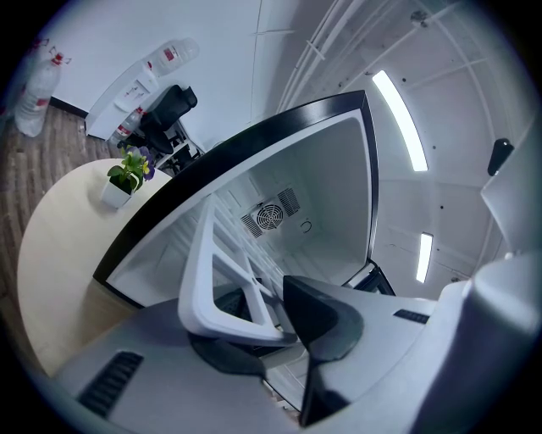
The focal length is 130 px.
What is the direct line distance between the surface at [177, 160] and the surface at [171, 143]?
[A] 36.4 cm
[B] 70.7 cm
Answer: A
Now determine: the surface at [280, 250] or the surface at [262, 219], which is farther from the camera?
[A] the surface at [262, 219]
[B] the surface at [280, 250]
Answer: B
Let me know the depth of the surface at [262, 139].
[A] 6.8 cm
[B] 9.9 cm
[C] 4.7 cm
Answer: B
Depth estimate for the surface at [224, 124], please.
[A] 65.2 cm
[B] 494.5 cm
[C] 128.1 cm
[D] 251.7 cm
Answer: D
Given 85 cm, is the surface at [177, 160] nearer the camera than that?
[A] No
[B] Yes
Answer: A
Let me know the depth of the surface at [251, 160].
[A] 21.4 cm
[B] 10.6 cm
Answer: B
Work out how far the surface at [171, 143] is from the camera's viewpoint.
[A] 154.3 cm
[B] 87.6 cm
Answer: A
